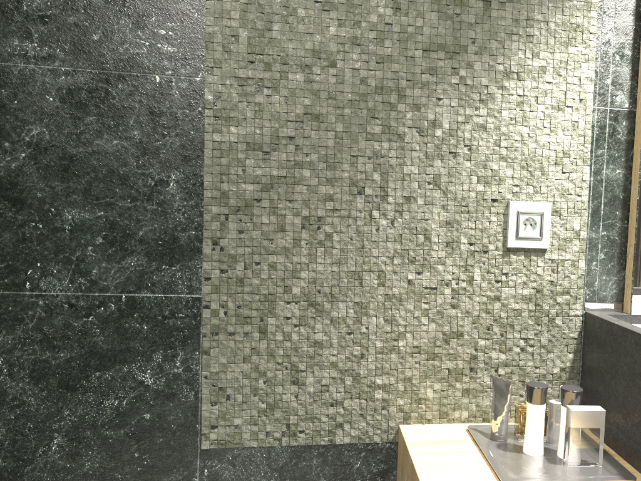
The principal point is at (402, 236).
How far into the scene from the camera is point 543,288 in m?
1.54

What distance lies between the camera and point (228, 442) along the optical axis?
4.71ft

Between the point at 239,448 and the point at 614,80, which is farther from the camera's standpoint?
the point at 614,80

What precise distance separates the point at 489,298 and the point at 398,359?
303mm

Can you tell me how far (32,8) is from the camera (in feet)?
4.28

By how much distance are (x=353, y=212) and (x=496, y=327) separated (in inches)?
20.1

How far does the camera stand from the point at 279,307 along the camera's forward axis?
143cm

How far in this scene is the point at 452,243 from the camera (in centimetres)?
149

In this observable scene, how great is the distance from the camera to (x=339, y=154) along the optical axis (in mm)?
1435

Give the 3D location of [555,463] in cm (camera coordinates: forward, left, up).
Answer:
(131, -36, -54)

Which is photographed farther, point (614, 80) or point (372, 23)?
point (614, 80)

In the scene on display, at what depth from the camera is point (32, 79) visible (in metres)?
1.31

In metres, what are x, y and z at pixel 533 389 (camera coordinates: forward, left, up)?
(1.33, -0.32, -0.37)

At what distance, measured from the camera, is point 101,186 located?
135cm

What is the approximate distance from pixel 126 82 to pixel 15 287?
57 cm

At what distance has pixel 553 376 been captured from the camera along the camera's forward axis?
156cm

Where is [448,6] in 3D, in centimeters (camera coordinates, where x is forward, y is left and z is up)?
(146, -12, 61)

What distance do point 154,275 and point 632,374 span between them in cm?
121

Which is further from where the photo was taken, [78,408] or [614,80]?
[614,80]

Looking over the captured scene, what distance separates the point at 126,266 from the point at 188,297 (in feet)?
0.56

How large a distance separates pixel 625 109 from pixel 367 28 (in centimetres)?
76
